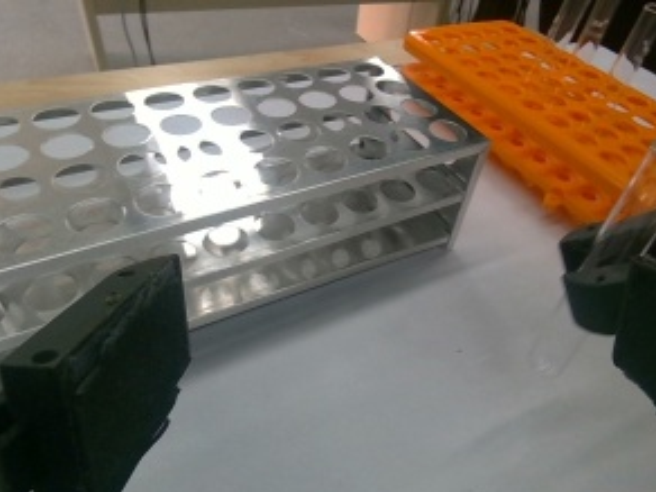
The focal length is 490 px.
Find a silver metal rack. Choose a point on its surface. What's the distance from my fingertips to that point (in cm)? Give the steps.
Where the fingertips would meet: at (391, 302), depth ≈ 11.4 cm
Silver metal rack: at (288, 176), depth ≈ 20.2 cm
Ahead = object depth - fingertip depth = 20.2 - 11.4 = 8.8 cm
Right of the fingertips ≈ -3.5 cm
Down from the fingertips ≈ -4.6 cm
Straight-line distance = sqrt(ahead^2 + right^2 + down^2) = sqrt(8.8^2 + (-3.5)^2 + (-4.6)^2) = 10.5 cm
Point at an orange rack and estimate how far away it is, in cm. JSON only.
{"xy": [569, 124], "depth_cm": 31.8}
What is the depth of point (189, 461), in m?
0.189
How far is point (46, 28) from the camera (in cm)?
194.5
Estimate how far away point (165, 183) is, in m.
0.188
